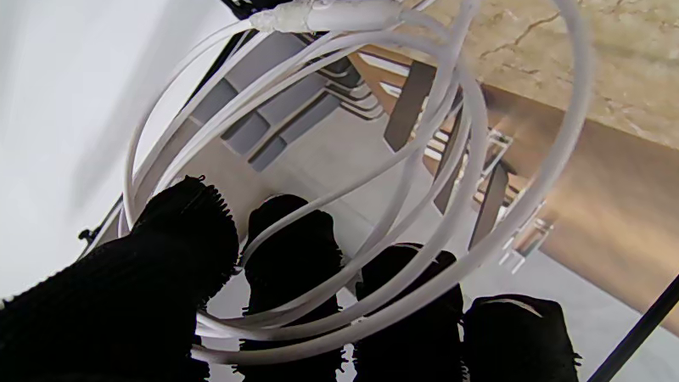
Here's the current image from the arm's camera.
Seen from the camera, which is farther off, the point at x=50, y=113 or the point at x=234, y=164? It's the point at x=50, y=113.
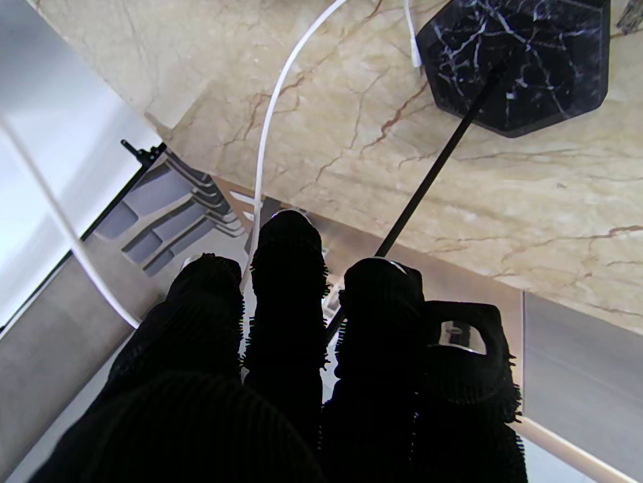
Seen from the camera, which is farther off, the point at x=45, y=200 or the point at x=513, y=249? It's the point at x=45, y=200.
